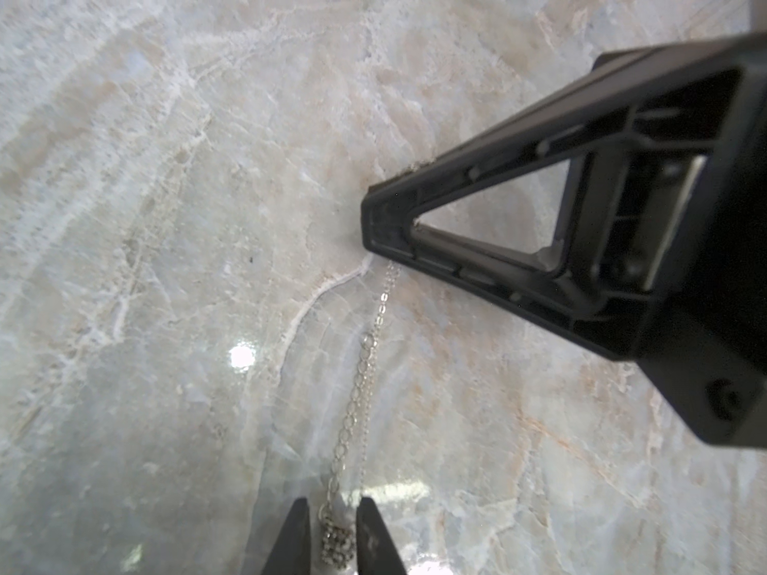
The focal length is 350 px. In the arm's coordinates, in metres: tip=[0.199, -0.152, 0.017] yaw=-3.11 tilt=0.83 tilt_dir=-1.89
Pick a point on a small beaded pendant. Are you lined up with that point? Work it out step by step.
Small beaded pendant: at (338, 544)
Where the gripper would land if lowered straight down: (328, 505)
Gap right in the image: about 0.004 m
Gap up in the image: about -0.010 m
Image right, in the arm's axes = (cos(yaw), sin(yaw)) = (cos(-3.11), sin(-3.11)) = (-1.000, -0.032)
Image up, in the arm's axes = (-sin(yaw), cos(yaw)) = (0.032, -1.000)
Move = gap right * image right + gap up * image up = 0.004 * (-1.000, -0.032) + (-0.010) * (0.032, -1.000) = (-0.004, 0.010) m
Goal = tip + move = (0.199, -0.152) + (-0.004, 0.010) = (0.195, -0.142) m
Distance to move = sqrt((-0.004)^2 + 0.010^2) = 0.011 m
Lined up (within 0.02 m)? 0.011 < 0.02, so yes
